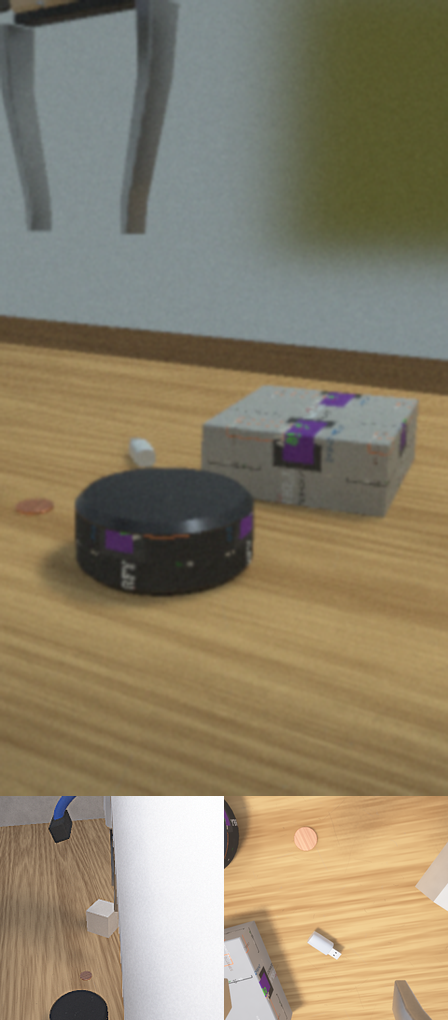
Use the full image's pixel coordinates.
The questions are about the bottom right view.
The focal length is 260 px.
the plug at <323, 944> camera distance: 264 mm
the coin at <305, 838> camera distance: 242 mm
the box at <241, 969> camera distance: 238 mm
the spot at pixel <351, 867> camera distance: 252 mm
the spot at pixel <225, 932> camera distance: 256 mm
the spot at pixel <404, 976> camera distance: 288 mm
